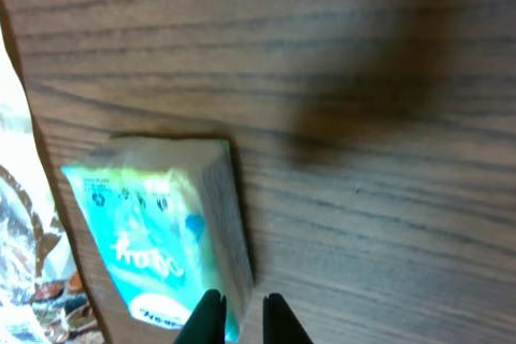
Let's figure out how wide the teal packet is. (Unit: mm)
52

Let me know the depth of the teal packet. (Unit: mm)
101

